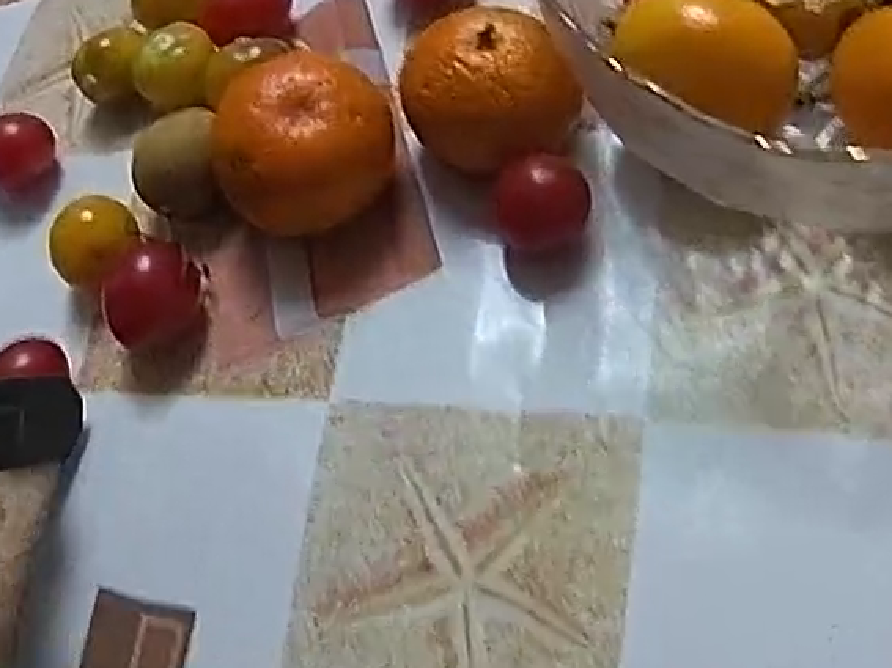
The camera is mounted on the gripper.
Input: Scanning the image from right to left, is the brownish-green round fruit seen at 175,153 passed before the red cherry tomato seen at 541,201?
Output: no
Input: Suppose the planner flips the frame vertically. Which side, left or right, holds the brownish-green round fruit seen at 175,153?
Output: left
